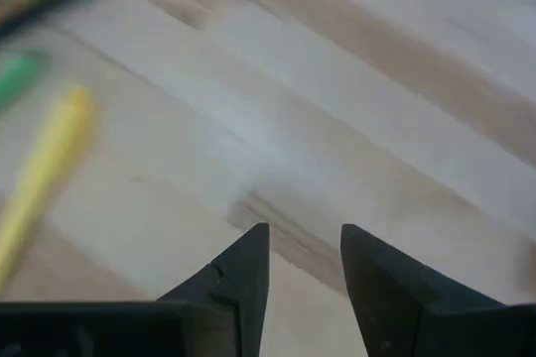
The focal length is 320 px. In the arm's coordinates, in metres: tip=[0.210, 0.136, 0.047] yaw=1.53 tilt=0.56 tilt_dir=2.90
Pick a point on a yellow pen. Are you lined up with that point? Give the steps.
Yellow pen: at (26, 198)
Going straight down, the gripper lands at: (279, 238)
Offset right in the picture ≈ -0.129 m
Offset up in the picture ≈ 0.019 m
Picture right, in the arm's axes = (cos(yaw), sin(yaw)) = (cos(1.53), sin(1.53)) = (0.041, 0.999)
Picture up, in the arm's axes = (-sin(yaw), cos(yaw)) = (-0.999, 0.041)
Move = offset right × picture right + offset up × picture up = -0.129 × (0.041, 0.999) + 0.019 × (-0.999, 0.041) = (-0.024, -0.128) m
New position = tip + move = (0.210, 0.136) + (-0.024, -0.128) = (0.186, 0.008) m
Distance to move = √((-0.024)² + (-0.128)²) = 0.130 m
Lined up (within 0.02 m)? 0.130 ≥ 0.02, so no
